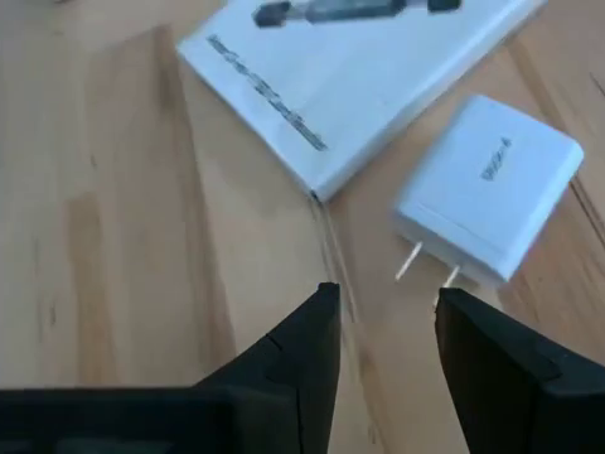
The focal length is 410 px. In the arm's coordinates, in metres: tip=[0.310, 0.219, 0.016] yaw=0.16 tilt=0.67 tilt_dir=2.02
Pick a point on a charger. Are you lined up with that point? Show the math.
Charger: at (490, 170)
Where the gripper would land if lowered straight down: (405, 307)
Offset right in the picture ~ 0.028 m
Offset up in the picture ~ 0.035 m
Picture right, in the arm's axes = (cos(yaw), sin(yaw)) = (cos(0.16), sin(0.16)) = (0.987, 0.159)
Picture up, in the arm's axes = (-sin(yaw), cos(yaw)) = (-0.159, 0.987)
Move = offset right * picture right + offset up * picture up = 0.028 * (0.987, 0.159) + 0.035 * (-0.159, 0.987) = (0.022, 0.039) m
New position = tip + move = (0.310, 0.219) + (0.022, 0.039) = (0.332, 0.258) m
Length of the move = sqrt(0.022**2 + 0.039**2) = 0.045 m
Lined up (within 0.02 m)? 0.045 >= 0.02, so no
